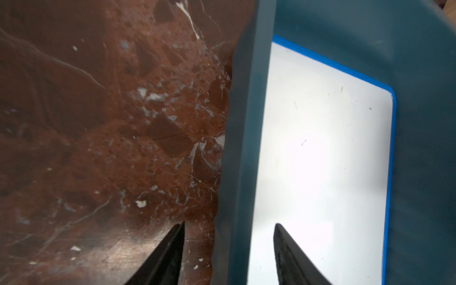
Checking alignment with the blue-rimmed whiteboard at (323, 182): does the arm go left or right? right
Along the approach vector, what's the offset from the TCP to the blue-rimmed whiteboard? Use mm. 53 mm
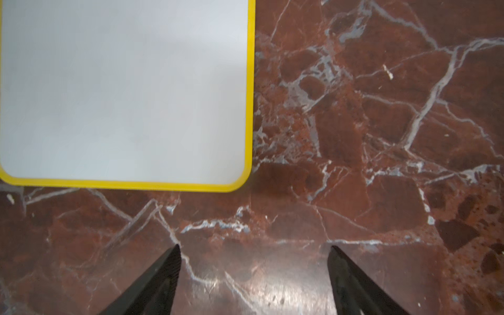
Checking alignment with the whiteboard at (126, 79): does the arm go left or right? left
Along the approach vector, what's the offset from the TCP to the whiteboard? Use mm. 89 mm
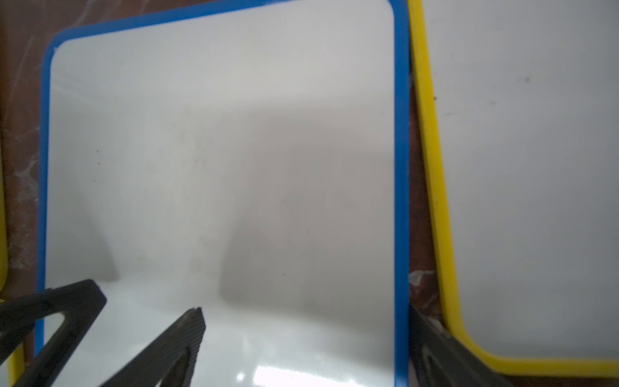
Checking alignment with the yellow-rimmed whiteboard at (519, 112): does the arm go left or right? right
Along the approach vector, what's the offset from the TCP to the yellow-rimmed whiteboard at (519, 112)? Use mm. 31 mm
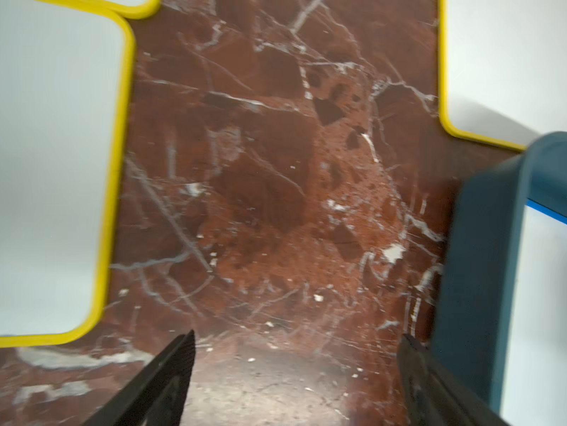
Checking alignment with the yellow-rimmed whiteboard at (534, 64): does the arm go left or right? right
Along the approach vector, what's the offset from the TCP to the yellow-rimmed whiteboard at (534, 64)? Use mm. 259 mm
